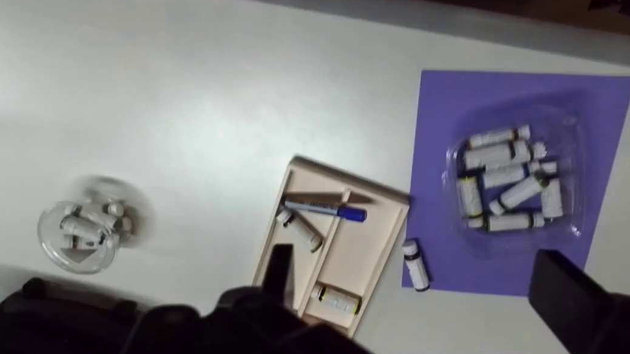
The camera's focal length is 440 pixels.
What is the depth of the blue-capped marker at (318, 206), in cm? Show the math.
Physical size ~ 12.2 cm
Endpoints: (284, 200), (366, 216)
Size in the image = sqrt((366 - 284)**2 + (216 - 200)**2) = 84 px
Distance from the camera = focal length * physical size / size in the image = 440 * 12.2 / 84 = 63.9 cm
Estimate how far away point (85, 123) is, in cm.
65.5
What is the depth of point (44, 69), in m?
0.632
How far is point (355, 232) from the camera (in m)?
0.664
